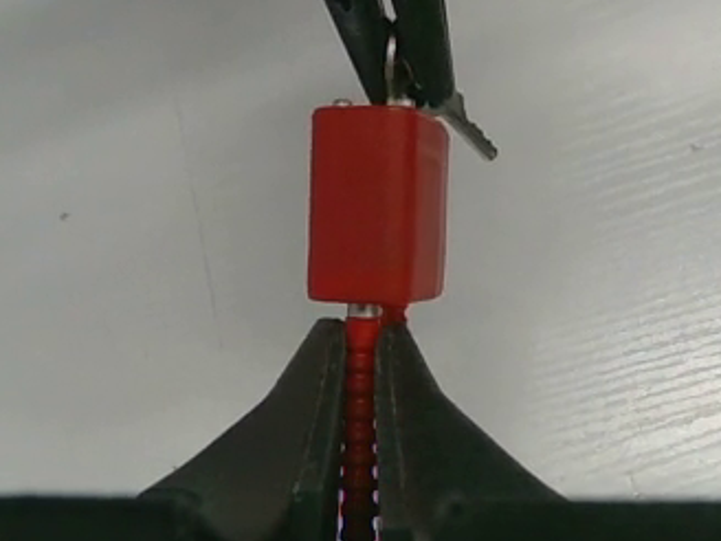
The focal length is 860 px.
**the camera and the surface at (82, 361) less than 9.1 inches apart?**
No

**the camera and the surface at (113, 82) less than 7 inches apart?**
No

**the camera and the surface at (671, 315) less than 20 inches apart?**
Yes

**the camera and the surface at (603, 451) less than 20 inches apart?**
Yes

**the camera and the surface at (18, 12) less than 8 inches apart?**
No

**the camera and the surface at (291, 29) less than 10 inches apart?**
No

